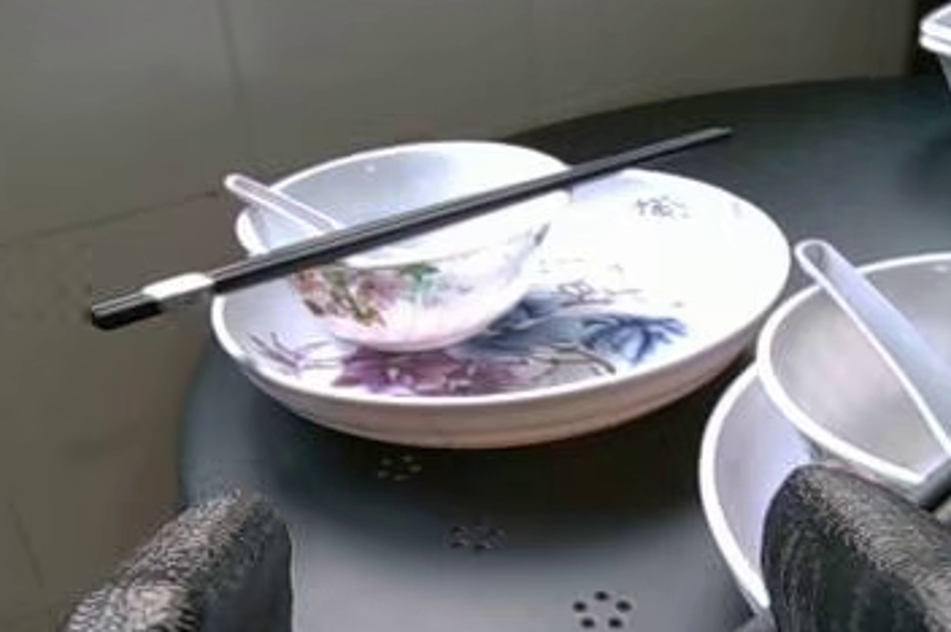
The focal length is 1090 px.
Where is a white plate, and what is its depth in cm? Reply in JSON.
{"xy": [663, 268], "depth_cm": 45.5}
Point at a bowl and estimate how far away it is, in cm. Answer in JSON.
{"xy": [417, 295], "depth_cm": 39.8}
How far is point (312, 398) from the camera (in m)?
0.359
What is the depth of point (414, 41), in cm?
64.9
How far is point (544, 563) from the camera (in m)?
0.320
